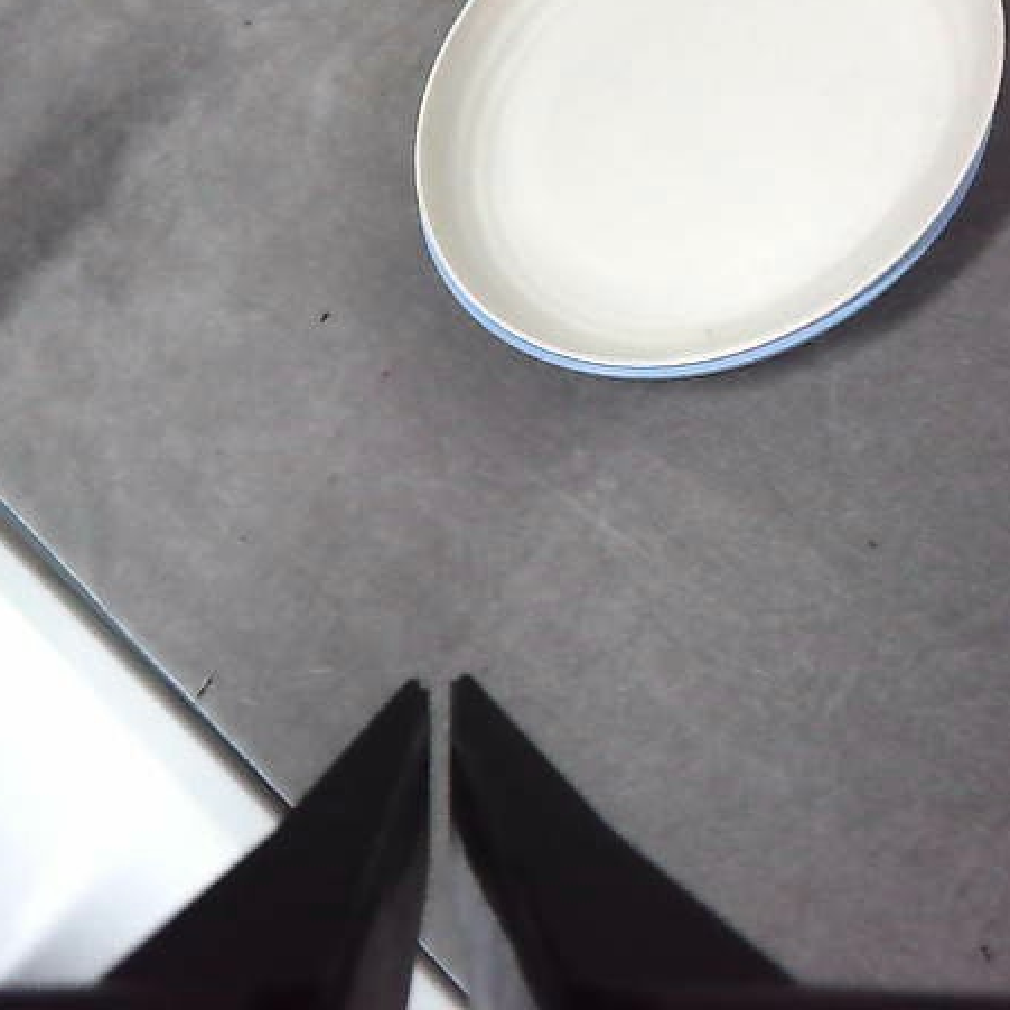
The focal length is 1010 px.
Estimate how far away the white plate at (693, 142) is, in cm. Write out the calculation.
True span ≈ 19.7 cm
Edge pixels: (417, 155), (979, 155)
Span in the image = 979 − 417 = 562 px
Distance from the camera = focal length × true span ÷ span in the image = 1010 × 19.7 ÷ 562 = 35.4 cm
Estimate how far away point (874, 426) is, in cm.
32.2
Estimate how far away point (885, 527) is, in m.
0.311
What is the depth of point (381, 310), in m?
0.414
